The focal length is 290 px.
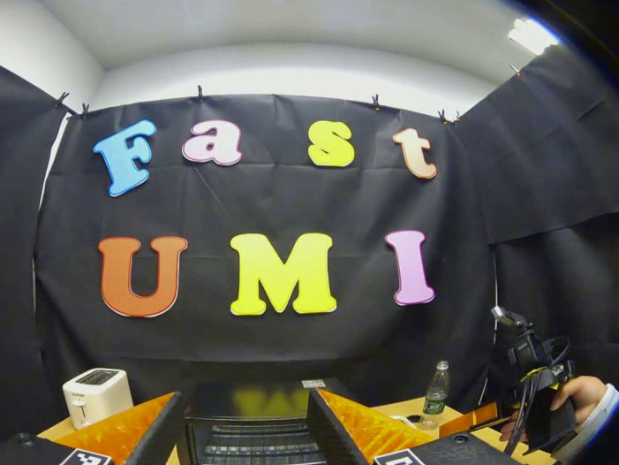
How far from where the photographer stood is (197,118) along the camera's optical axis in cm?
95.6

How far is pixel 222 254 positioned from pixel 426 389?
35.43 inches

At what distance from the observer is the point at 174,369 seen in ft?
2.206

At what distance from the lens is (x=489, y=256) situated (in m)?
1.042

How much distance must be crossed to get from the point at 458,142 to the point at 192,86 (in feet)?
4.156

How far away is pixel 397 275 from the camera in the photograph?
3.024ft

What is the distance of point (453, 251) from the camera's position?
1000mm

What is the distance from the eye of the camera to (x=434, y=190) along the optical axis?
1.060m

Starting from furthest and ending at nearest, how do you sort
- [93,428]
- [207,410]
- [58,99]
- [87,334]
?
[58,99], [87,334], [207,410], [93,428]

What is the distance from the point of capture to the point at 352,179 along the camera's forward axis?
1.024m

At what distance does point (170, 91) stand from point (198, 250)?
0.914m

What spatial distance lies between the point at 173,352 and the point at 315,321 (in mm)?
450

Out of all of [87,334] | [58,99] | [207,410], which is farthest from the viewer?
[58,99]

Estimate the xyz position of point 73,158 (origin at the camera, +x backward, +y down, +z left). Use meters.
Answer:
(-0.757, -0.369, 0.850)

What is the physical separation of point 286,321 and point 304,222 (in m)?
0.368

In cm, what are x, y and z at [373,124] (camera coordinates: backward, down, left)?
(-113.2, -53.7, -29.5)

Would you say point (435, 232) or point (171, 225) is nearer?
point (171, 225)

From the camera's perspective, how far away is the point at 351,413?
0.102 meters

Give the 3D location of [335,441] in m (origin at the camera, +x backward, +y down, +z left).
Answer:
(-0.084, 0.093, -0.016)

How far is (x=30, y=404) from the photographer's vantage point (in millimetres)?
408

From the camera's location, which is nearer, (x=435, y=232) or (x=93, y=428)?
(x=93, y=428)

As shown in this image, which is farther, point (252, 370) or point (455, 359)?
point (455, 359)

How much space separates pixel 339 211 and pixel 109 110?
1041mm
